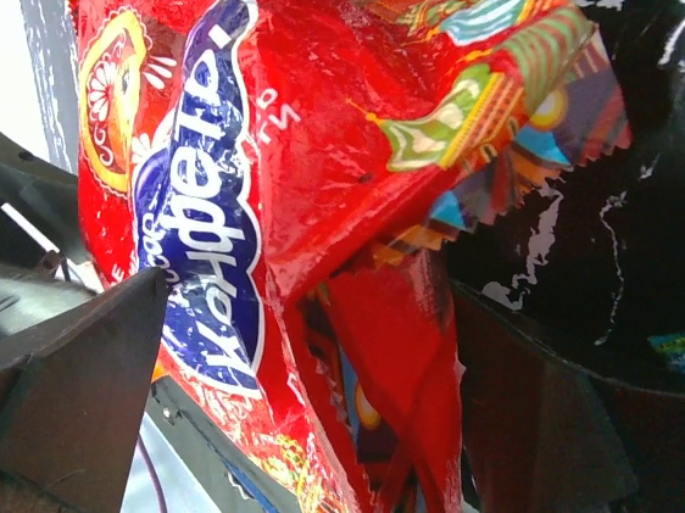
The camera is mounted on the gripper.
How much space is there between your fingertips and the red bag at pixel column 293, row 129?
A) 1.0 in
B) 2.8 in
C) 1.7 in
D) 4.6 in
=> B
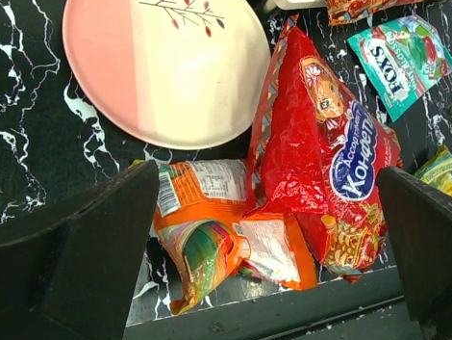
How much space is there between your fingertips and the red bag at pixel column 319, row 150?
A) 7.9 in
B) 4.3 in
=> A
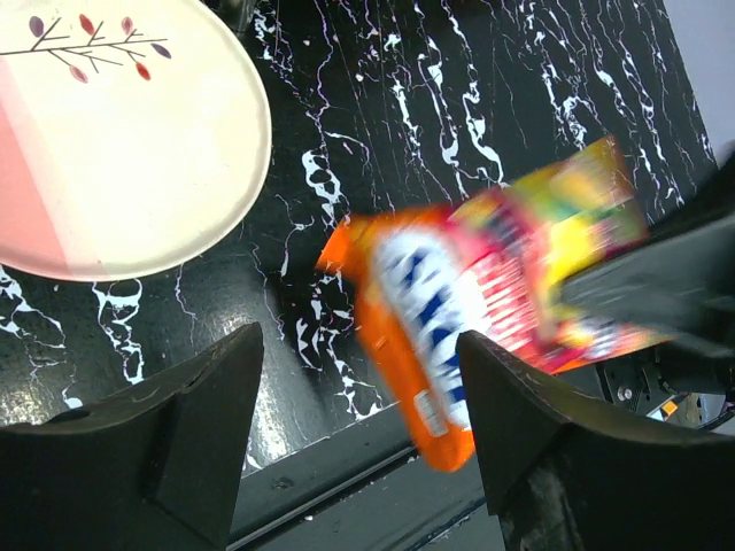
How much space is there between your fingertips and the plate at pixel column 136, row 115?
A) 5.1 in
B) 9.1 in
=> B
